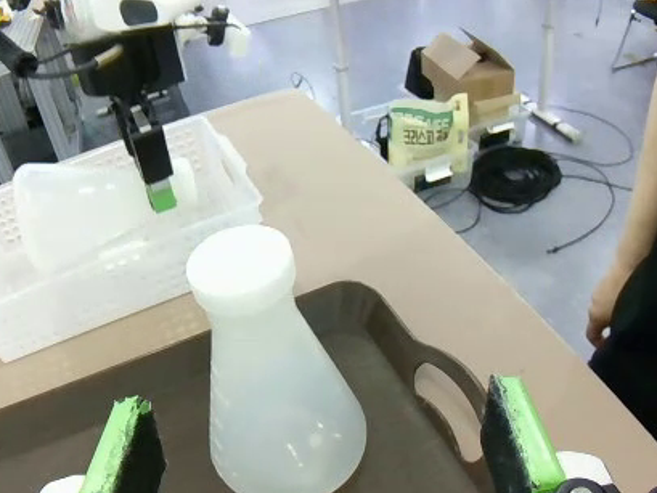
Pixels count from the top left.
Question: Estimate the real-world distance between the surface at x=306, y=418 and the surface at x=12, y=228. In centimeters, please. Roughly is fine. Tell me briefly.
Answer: The straight-line distance between the surface at x=306, y=418 and the surface at x=12, y=228 is 47 centimeters.

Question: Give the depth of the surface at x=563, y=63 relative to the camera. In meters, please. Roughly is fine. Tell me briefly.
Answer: The distance from the camera to the surface at x=563, y=63 is 2.91 meters.

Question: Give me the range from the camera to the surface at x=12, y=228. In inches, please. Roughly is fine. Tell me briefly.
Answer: Relative to the camera, the surface at x=12, y=228 sits at a depth of 24 inches.

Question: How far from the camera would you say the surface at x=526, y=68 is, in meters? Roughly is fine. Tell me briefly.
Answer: Looking through the camera, the surface at x=526, y=68 is about 2.93 meters away.

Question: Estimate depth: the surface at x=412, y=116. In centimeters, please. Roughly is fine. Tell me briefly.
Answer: Relative to the camera, the surface at x=412, y=116 sits at a depth of 181 centimeters.

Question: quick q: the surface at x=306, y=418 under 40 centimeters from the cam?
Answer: yes

